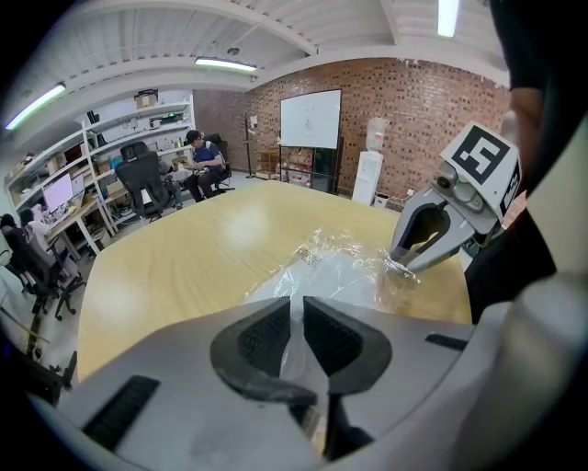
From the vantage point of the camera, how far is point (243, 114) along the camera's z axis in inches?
126.17

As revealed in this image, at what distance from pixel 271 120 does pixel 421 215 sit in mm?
3797

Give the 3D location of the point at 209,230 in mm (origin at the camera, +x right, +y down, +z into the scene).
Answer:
(-163, 0, 243)

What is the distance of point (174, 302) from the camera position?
12.3cm

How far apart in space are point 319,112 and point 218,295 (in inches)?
98.33

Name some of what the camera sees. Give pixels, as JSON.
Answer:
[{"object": "clear bag", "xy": [349, 268]}]

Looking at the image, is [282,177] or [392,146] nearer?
[392,146]

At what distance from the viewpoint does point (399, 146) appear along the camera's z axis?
160.6 centimetres

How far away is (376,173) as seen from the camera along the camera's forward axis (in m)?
1.804

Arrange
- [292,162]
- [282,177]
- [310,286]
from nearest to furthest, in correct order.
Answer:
[310,286], [292,162], [282,177]

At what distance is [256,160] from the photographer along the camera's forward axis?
3631 mm

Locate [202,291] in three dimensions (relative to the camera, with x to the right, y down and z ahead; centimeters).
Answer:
(-11.1, 7.4, 14.2)

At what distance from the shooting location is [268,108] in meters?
2.659

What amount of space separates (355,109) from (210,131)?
5.861 m

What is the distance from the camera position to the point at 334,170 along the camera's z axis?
2090 millimetres

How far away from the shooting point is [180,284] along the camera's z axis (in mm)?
144

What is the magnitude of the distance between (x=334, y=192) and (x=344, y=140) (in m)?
0.962

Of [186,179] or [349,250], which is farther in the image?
[186,179]
